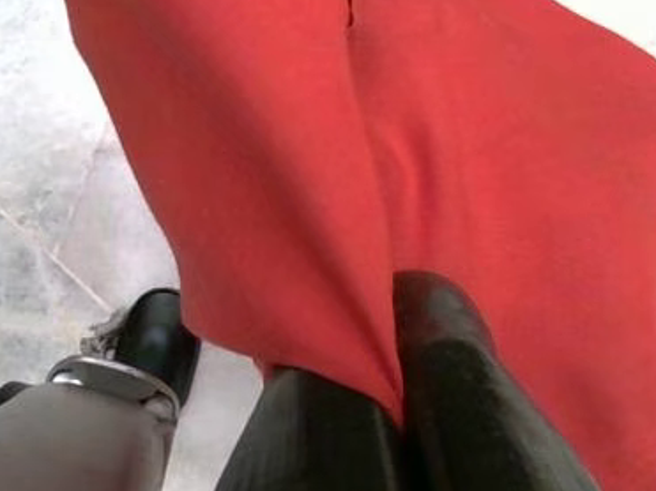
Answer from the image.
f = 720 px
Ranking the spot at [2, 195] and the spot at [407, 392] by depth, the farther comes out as the spot at [2, 195].
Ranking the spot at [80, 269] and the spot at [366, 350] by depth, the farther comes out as the spot at [80, 269].
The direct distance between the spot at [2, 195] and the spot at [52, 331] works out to 13 centimetres.
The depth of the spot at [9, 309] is 62 centimetres.
